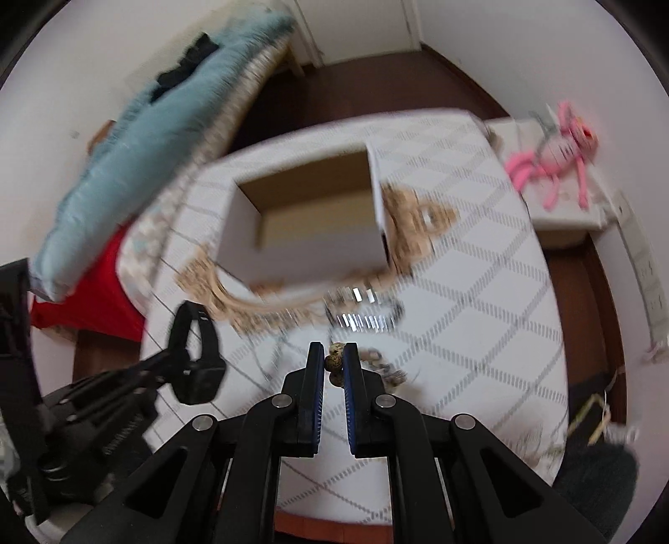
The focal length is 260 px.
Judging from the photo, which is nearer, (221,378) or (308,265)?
(221,378)

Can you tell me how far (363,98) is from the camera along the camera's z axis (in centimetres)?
118.8

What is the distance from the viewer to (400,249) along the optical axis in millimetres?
271

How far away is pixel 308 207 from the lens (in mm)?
329

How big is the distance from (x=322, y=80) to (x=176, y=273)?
183.6 centimetres

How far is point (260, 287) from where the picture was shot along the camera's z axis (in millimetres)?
303

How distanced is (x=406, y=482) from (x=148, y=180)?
62.5 cm

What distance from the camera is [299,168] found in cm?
28.3

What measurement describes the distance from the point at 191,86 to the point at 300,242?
2.432 feet

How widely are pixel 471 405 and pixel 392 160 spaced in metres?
0.316

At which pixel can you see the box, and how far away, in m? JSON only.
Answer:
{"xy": [310, 221], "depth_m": 0.320}

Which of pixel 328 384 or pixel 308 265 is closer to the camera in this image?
pixel 328 384

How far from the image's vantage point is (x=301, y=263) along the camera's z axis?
0.851 ft

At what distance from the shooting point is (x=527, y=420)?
6.44 inches

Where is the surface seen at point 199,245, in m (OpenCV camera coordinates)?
(-0.216, -0.062, 0.373)

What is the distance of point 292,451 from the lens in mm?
60

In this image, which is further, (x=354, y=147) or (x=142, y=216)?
(x=142, y=216)

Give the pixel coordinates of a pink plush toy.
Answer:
[556,154]

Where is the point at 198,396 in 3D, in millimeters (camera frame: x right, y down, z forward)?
(-90, 75, 144)

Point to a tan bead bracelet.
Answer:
(335, 363)
